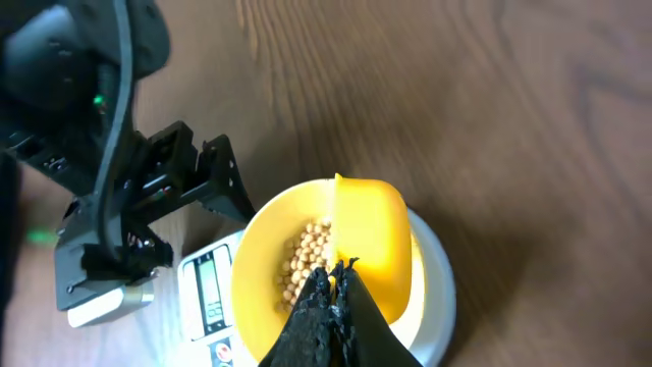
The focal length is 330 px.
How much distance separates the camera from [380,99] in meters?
0.316

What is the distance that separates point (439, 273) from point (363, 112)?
16.7cm

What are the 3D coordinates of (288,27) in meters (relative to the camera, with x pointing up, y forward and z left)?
(0.183, 0.390, 0.041)

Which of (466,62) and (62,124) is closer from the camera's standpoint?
(62,124)

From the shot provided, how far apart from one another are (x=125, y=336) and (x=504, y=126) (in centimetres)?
39.3

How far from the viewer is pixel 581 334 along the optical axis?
0.209 metres

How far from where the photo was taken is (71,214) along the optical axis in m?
0.227

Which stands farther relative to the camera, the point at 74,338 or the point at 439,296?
the point at 74,338

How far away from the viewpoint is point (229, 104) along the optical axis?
37.6 centimetres

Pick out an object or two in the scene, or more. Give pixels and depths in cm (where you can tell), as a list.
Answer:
- scoop (372, 243)
- bowl (253, 274): 22.1 cm

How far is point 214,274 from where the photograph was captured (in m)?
0.286

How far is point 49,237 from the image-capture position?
392 mm

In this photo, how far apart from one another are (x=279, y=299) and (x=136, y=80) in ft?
0.537

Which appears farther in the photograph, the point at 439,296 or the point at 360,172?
the point at 360,172

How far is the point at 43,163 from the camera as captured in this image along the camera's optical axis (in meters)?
0.192

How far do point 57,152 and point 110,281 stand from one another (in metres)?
0.082

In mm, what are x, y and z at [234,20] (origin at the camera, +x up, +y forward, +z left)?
(208, 425, 114)

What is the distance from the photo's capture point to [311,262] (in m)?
0.233
